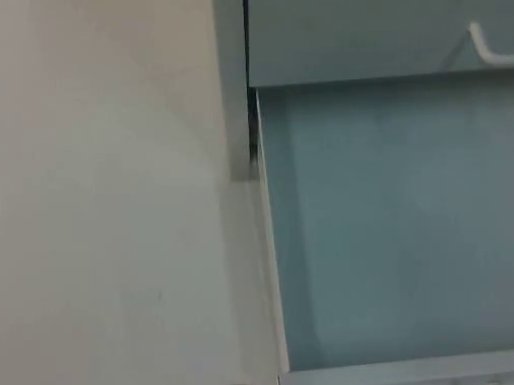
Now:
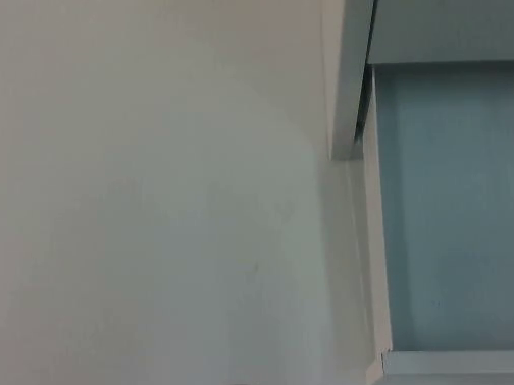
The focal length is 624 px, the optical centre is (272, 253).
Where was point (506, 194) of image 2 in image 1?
[400, 205]
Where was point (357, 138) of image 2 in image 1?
[253, 159]
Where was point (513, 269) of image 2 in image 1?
[411, 278]
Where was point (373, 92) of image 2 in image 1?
[259, 114]
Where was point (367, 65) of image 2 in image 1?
[250, 88]
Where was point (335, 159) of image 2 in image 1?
[234, 180]
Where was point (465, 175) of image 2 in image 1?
[361, 189]
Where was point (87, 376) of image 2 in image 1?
out of view
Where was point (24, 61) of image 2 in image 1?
out of view
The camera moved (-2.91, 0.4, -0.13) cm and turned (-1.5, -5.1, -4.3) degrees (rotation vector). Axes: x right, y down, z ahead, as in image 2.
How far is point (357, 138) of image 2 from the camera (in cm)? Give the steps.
Same point in image 1: (253, 159)
Lens distortion: small
Corrected for the turn = (253, 159) rotated by (1.5, 5.1, 4.3) degrees = (316, 143)
Disparity in x = 316 - 357 = -41 px
Pixels from centre = 316 - 272 = 44 px
Depth = (focal length * move right - pixels from centre * move ahead) / disparity = (624 * (-2.91) - 44 * (-0.13)) / (-41) = (-1815.84 - (-5.72)) / (-41) = -1810.12 / (-41) = 44.1 cm
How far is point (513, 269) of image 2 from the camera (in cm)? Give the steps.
Same point in image 1: (411, 278)
Lens distortion: small
Corrected for the turn = (411, 278) rotated by (1.5, 5.1, 4.3) degrees = (469, 275)
Disparity in x = 469 - 513 = -44 px
Pixels from centre = 469 - 272 = 197 px
Depth = (focal length * move right - pixels from centre * move ahead) / disparity = (624 * (-2.91) - 197 * (-0.13)) / (-44) = (-1815.84 - (-25.61)) / (-44) = -1790.23 / (-44) = 40.7 cm
